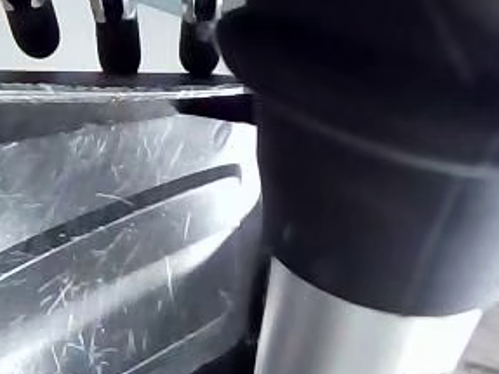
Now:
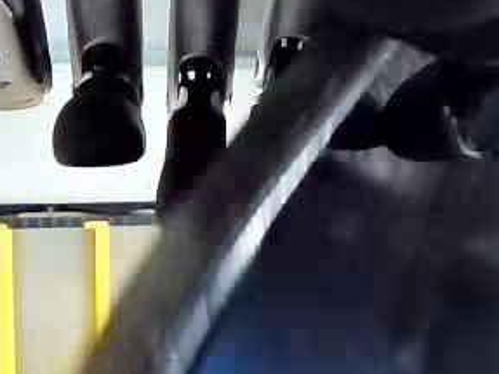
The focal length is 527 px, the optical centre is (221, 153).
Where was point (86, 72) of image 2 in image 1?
moved
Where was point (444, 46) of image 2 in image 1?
on the gripper
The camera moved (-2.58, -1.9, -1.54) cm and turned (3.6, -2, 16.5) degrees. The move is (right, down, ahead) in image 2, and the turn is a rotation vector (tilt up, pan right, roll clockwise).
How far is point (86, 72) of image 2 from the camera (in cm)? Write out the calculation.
Match in image 1: it moved, so can't triangulate
Depth ≈ 13.1 cm
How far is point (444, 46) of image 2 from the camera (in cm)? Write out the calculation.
Match in image 1: it moves with the camera, so can't triangulate
Depth ≈ 7.4 cm
